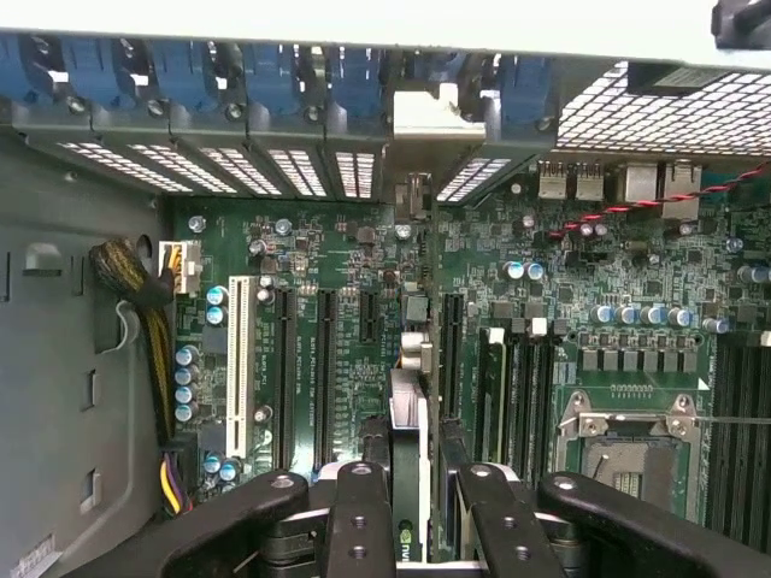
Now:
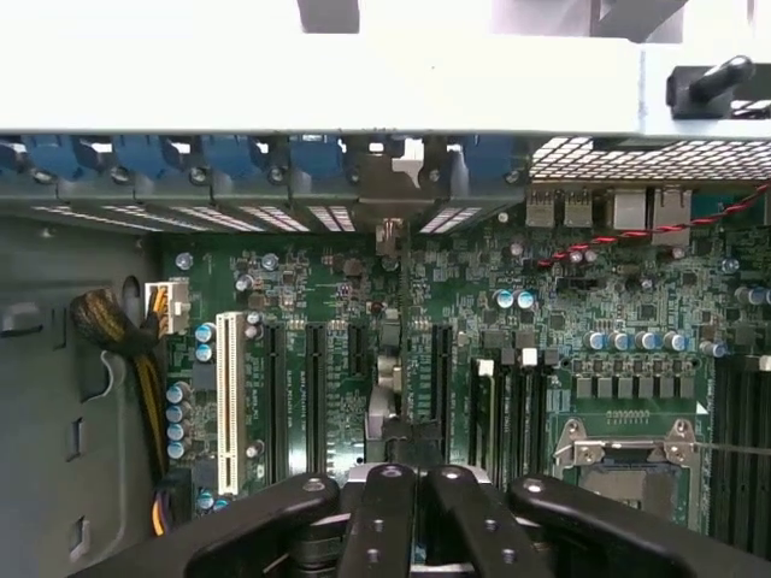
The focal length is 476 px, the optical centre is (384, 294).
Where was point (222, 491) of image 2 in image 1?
[229, 455]
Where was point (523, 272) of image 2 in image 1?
[533, 245]
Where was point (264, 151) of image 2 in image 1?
[301, 89]
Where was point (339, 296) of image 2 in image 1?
[351, 263]
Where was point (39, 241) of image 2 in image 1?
[61, 185]
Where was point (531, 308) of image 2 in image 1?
[541, 281]
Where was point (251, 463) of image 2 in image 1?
[258, 428]
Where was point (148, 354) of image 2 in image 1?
[160, 313]
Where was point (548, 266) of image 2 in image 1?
[559, 238]
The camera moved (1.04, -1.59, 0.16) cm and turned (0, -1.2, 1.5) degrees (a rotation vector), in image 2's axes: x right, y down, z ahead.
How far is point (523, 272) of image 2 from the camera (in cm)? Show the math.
Same point in image 1: (533, 245)
Lens distortion: small
With the camera's turn undone = (533, 245) rotated by (0, 1.2, -1.5) degrees = (543, 241)
Parallax in y = 241 - 272 = -31 px
Pixels from centre = 241 - 294 = -53 px
Depth = (focal length × move down - pixels from centre × move ahead) / parallax = (476 × (-1.59) - (-53) × 0.16) / (-31) = (-756.84 - (-8.48)) / (-31) = -748.36 / (-31) = 24.1 cm
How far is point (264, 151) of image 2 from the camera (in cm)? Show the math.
Same point in image 1: (301, 89)
Lens distortion: small
With the camera's turn undone = (301, 89) rotated by (0, 1.2, -1.5) degrees = (306, 92)
Parallax in y = 92 - 151 = -59 px
Pixels from centre = 92 - 294 = -202 px
Depth = (focal length × move down - pixels from centre × move ahead) / parallax = (476 × (-1.59) - (-202) × 0.16) / (-59) = (-756.84 - (-32.32)) / (-59) = -724.52 / (-59) = 12.3 cm
